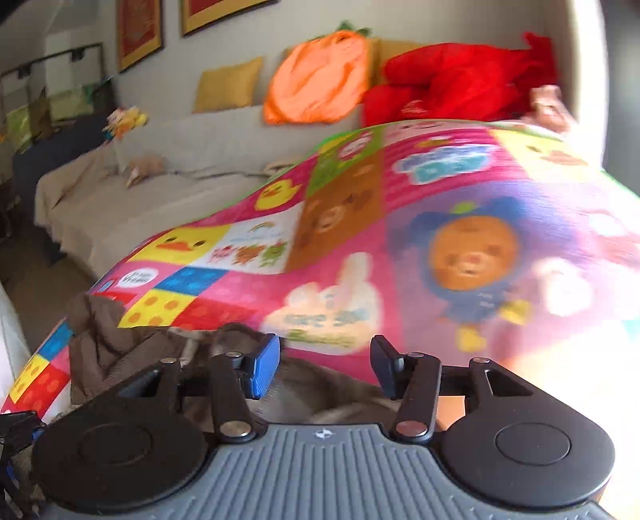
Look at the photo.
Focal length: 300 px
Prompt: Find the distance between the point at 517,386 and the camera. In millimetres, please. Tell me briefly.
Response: 72 millimeters from the camera.

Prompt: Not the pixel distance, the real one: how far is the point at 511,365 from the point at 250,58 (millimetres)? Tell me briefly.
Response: Best guess: 1439 millimeters.

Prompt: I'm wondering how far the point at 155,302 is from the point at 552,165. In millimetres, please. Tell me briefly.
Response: 574 millimeters

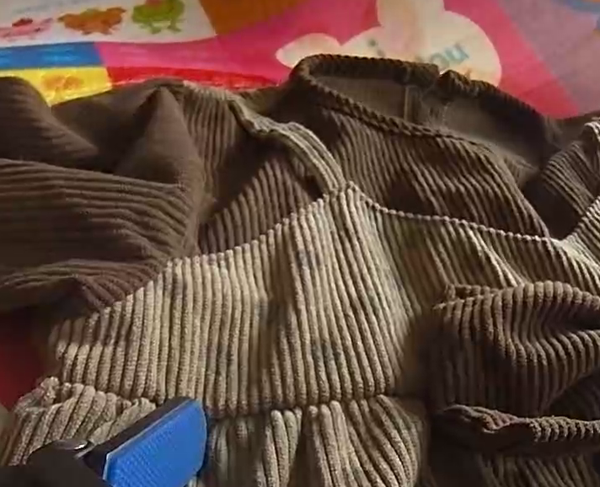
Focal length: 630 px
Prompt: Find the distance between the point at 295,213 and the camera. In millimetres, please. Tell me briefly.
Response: 216 millimeters from the camera.

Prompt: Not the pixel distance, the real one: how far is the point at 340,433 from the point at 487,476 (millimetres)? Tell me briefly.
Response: Best guess: 41 millimeters.

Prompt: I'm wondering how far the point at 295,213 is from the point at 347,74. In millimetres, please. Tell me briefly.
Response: 134 millimeters

